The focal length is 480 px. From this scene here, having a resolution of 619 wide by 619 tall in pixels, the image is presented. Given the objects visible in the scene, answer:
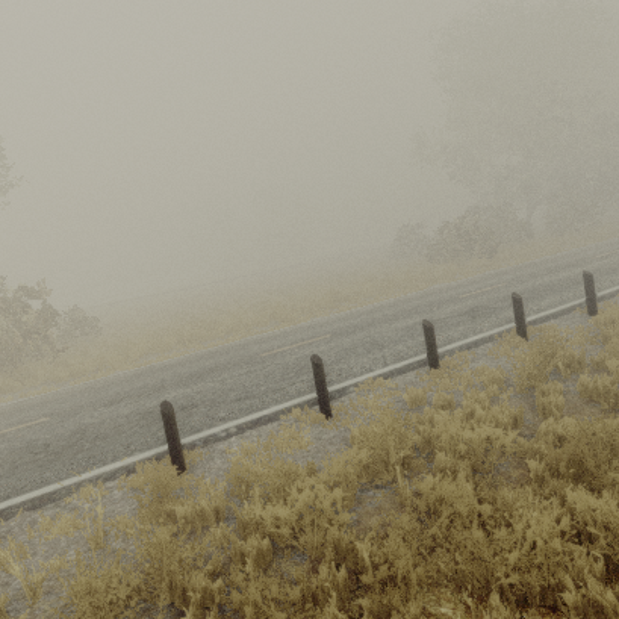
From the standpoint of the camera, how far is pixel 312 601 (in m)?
4.05

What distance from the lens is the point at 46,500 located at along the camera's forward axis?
628cm

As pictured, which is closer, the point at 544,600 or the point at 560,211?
the point at 544,600

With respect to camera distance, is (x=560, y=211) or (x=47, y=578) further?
(x=560, y=211)

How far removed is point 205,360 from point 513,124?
110 feet

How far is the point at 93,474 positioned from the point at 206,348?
30.3 feet

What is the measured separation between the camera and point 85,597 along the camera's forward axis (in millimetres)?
3669

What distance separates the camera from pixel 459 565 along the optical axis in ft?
14.2

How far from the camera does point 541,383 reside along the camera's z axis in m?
7.48

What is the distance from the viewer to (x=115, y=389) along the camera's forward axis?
11263 mm

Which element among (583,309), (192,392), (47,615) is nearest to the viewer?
(47,615)

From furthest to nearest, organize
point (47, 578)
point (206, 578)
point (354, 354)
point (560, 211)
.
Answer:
point (560, 211)
point (354, 354)
point (47, 578)
point (206, 578)

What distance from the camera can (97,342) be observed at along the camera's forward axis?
20514 mm

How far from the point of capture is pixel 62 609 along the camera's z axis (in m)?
4.23

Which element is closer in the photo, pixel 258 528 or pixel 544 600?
pixel 544 600

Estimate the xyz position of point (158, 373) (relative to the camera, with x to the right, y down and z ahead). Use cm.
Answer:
(-407, 170, 1243)

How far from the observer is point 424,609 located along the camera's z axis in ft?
13.5

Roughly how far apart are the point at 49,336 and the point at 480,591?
2025 centimetres

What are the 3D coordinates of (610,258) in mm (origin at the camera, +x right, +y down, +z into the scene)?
(10926, -1890, 19560)

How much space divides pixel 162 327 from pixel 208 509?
58.5ft

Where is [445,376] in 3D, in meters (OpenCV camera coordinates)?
(2.32, 1.18, 8.93)
